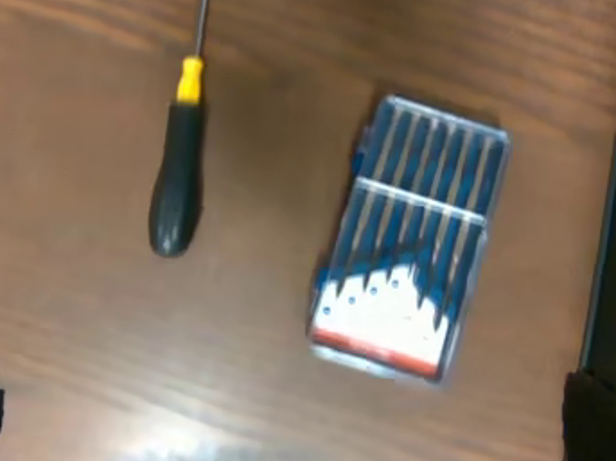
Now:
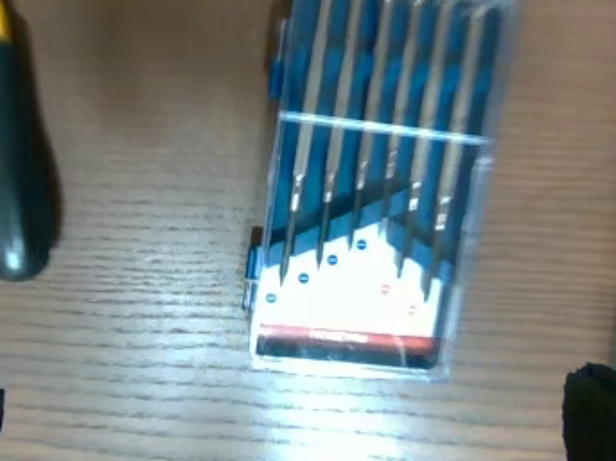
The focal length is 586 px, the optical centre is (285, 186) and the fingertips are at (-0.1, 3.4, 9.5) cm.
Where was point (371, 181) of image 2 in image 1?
[408, 237]
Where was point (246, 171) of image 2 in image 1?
[324, 221]
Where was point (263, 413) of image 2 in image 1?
[305, 403]
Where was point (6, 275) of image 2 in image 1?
[160, 253]
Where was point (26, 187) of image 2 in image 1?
[189, 197]
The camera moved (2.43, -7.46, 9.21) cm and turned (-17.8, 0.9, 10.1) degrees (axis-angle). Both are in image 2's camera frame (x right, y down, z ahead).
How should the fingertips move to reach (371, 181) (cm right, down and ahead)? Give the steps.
Match in image 1: (408, 237)
Lens distortion: small
With the camera's turn undone = (408, 237) rotated by (17.8, -0.9, -10.1) degrees = (392, 31)
Parallax in y = 31 - 181 = -150 px
Pixels from centre = 31 - 186 = -155 px
Depth = (focal length * move down - pixels from centre * move ahead) / parallax = (586 * (-7.46) - (-155) * 9.21) / (-150) = (-4371.56 - (-1427.55)) / (-150) = -2944.01 / (-150) = 19.6 cm
Right of the camera = (x - centre x) * depth / focal length = (371 - 285) * 19.6 / 586 = 2.9 cm
Down from the camera = (y - centre y) * depth / focal length = (181 - 186) * 19.6 / 586 = -0.2 cm
Offset = (right, down, depth) - fingertips = (2.9, -0.2, 19.6) - (-0.1, 3.4, 9.5) = (3.0, -3.6, 10.1) cm
Between the fingers? no
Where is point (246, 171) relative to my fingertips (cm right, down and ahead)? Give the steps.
Match in image 1: (324, 221)
Lens distortion: small
With the camera's turn undone = (324, 221) rotated by (17.8, -0.9, -10.1) degrees = (305, 30)
Parallax in y = 30 - 171 = -141 px
Pixels from centre = 30 - 186 = -156 px
Depth = (focal length * move down - pixels from centre * move ahead) / parallax = (586 * (-7.46) - (-156) * 9.21) / (-141) = (-4371.56 - (-1436.76)) / (-141) = -2934.8 / (-141) = 20.8 cm
Right of the camera = (x - centre x) * depth / focal length = (246 - 285) * 20.8 / 586 = -1.4 cm
Down from the camera = (y - centre y) * depth / focal length = (171 - 186) * 20.8 / 586 = -0.5 cm
Offset = (right, down, depth) - fingertips = (-1.4, -0.5, 20.8) - (-0.1, 3.4, 9.5) = (-1.3, -3.9, 11.3) cm
Between the fingers? no
